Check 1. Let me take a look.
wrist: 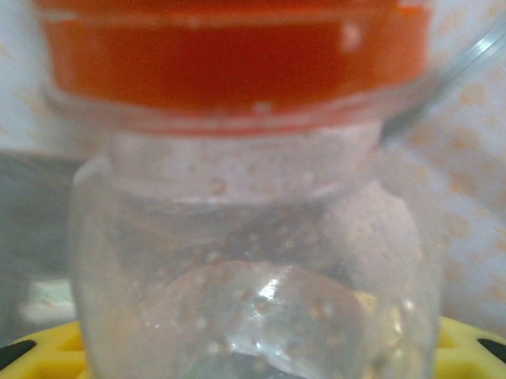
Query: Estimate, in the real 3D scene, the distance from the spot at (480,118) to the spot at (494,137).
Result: roughly 4.9 centimetres
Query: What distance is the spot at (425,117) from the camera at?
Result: roughly 71.7 centimetres
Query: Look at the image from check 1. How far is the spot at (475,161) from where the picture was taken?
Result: roughly 63.6 centimetres
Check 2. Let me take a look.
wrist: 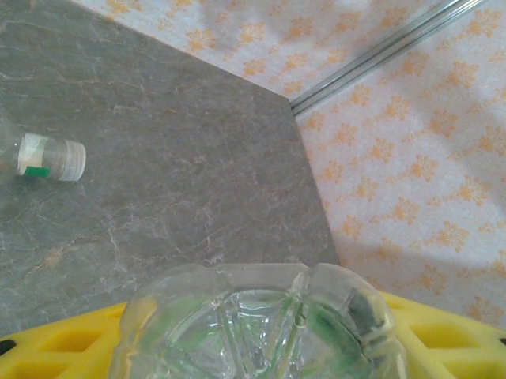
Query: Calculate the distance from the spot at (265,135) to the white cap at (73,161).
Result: roughly 42.2 centimetres
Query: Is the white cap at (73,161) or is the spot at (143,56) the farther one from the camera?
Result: the spot at (143,56)
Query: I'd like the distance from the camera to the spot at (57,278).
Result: roughly 29.1 centimetres
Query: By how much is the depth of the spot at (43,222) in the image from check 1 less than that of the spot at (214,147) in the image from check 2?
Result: 9.5 centimetres
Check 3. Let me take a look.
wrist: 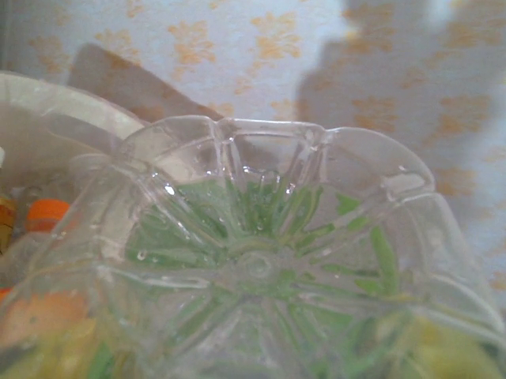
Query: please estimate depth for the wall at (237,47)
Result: roughly 34.4 centimetres
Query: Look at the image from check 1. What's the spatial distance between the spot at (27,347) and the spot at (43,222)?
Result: roughly 42.9 centimetres
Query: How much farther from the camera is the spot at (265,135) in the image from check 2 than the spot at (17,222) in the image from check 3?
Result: 42.8 centimetres
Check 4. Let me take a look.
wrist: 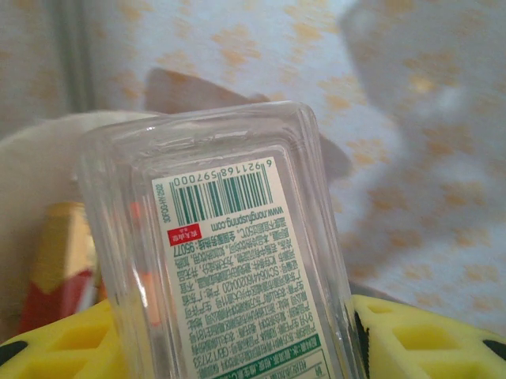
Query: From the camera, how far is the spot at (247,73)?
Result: roughly 40.1 centimetres
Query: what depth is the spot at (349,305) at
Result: roughly 8.3 centimetres
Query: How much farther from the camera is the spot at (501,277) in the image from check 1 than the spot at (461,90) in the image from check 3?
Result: 26.7 centimetres
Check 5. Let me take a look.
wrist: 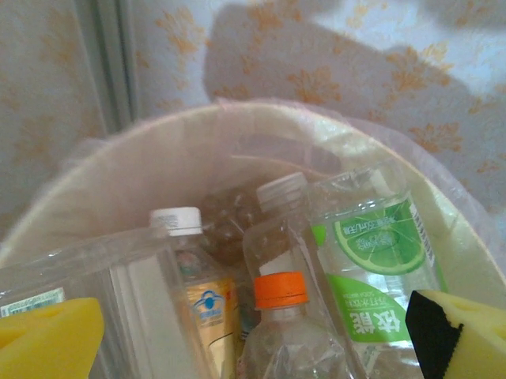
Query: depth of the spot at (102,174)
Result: roughly 16.0 centimetres
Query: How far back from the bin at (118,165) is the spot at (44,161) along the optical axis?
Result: roughly 15.2 centimetres
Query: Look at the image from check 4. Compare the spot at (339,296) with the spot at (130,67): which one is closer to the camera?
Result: the spot at (339,296)
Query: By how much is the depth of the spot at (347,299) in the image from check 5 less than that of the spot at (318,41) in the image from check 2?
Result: 44.2 centimetres
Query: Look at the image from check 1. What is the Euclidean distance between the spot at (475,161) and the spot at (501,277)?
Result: roughly 23.2 centimetres
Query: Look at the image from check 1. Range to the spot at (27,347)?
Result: roughly 6.6 centimetres
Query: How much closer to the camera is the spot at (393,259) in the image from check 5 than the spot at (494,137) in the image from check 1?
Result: 45.2 centimetres
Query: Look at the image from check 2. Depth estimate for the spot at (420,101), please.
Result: roughly 63.4 centimetres
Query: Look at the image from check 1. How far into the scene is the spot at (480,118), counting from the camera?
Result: roughly 63.3 centimetres
